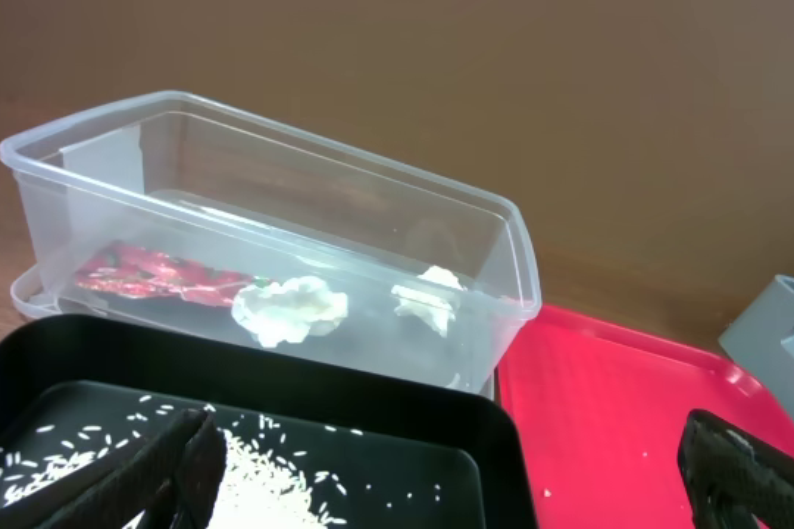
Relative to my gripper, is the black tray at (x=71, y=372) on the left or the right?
left
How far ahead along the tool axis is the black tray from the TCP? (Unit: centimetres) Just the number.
13.5
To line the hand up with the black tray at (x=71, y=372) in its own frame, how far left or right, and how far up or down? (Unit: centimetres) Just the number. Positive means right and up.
(-20.8, -9.3)
